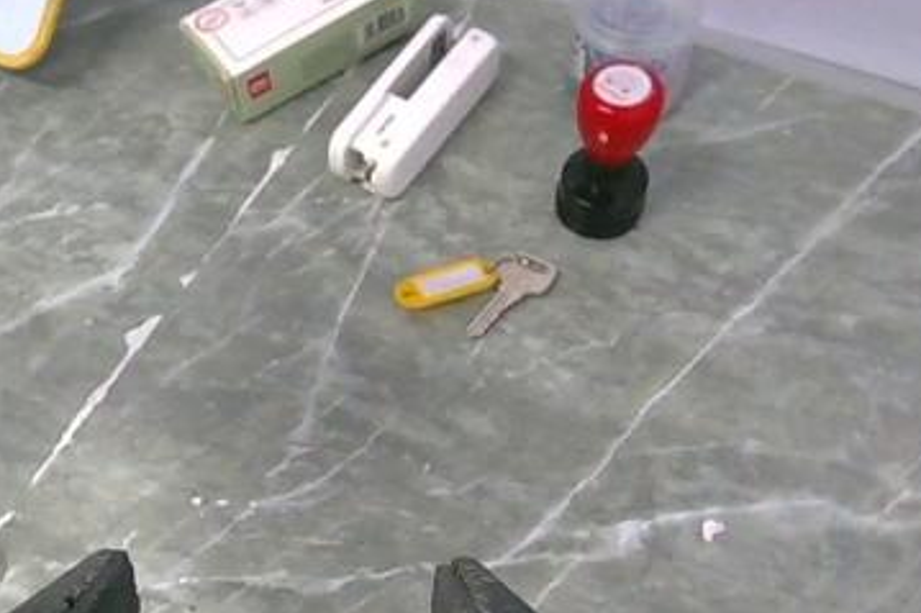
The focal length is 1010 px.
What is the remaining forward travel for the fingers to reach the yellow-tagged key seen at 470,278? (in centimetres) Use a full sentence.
The fingertips would come level with the yellow-tagged key seen at 470,278 after a forward move of 27.1 cm.
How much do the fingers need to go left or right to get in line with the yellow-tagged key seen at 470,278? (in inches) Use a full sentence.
The left/right displacement of the yellow-tagged key seen at 470,278 relative to the tool tip is 2.7 in to the right.
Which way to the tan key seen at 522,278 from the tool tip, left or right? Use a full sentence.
The tan key seen at 522,278 is positioned to the gripper's right.
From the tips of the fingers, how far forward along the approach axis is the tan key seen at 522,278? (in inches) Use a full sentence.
Depth-wise, along the approach, the tan key seen at 522,278 lies in front of the fingers by 10.7 in.
